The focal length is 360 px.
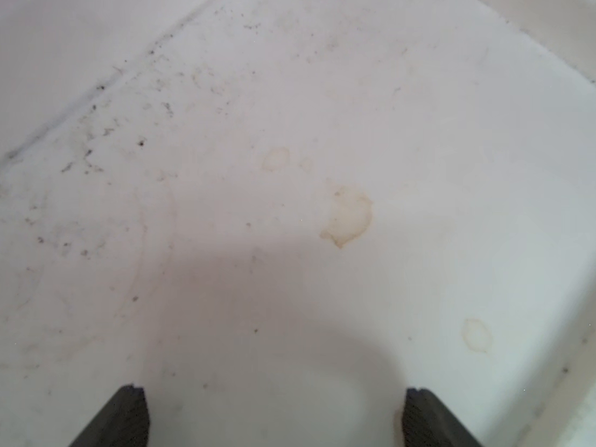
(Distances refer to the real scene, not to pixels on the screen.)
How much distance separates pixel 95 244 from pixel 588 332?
5.88 inches

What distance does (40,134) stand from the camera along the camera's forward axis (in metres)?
0.120

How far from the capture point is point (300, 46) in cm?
13.2

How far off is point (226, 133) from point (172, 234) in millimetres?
37

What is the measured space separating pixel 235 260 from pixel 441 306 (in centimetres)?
6.3

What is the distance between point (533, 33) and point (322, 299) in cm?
12.2

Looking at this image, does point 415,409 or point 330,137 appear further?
point 330,137

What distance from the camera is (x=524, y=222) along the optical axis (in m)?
0.116

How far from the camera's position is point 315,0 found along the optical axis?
138 mm

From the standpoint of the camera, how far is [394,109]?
0.126 m

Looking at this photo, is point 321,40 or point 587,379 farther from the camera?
point 321,40

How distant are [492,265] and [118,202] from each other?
11.9 cm

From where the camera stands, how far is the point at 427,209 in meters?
0.117

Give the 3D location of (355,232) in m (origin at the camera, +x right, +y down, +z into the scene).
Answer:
(0.018, 0.002, 0.114)

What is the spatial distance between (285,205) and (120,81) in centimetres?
7.4

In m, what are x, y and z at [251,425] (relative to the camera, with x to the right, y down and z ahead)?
(-0.013, 0.051, 0.100)

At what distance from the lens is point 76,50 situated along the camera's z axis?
111 millimetres

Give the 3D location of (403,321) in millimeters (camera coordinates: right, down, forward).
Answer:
(31, 26, 108)

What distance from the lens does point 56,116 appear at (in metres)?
0.120

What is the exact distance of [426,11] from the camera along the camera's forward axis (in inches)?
5.40

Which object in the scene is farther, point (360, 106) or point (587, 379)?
point (360, 106)
